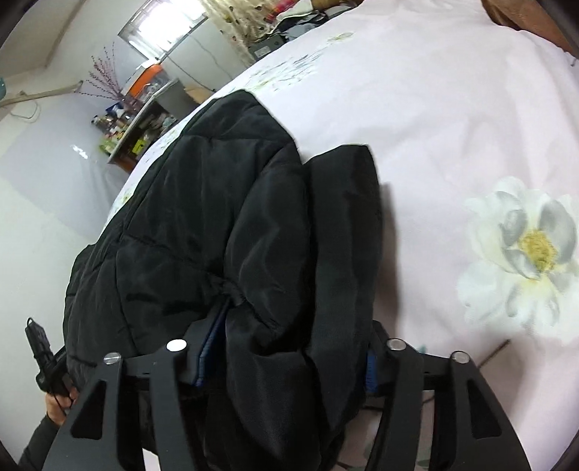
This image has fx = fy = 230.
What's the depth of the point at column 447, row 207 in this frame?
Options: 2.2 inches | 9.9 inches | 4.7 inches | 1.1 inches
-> 4.7 inches
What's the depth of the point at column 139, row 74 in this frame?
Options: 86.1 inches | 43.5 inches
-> 43.5 inches
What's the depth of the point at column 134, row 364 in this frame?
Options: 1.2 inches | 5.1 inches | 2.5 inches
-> 2.5 inches
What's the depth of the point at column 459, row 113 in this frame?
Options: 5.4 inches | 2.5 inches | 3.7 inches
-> 5.4 inches
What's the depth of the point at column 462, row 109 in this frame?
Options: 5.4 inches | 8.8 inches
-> 5.4 inches
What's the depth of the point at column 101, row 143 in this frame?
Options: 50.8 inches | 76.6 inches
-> 50.8 inches
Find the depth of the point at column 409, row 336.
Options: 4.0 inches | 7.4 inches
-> 4.0 inches
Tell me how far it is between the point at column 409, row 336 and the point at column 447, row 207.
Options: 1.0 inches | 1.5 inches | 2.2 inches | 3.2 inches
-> 3.2 inches
